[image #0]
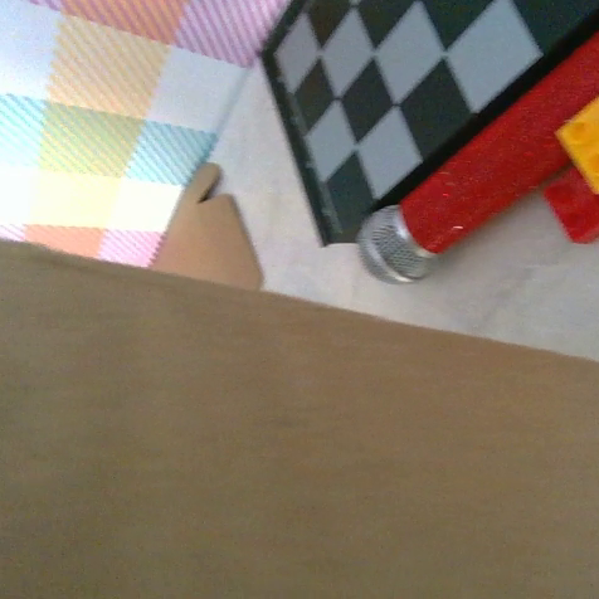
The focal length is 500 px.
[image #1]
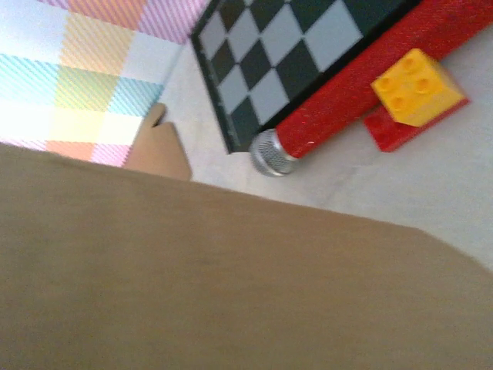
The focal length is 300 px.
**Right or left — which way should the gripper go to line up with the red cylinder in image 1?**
Right

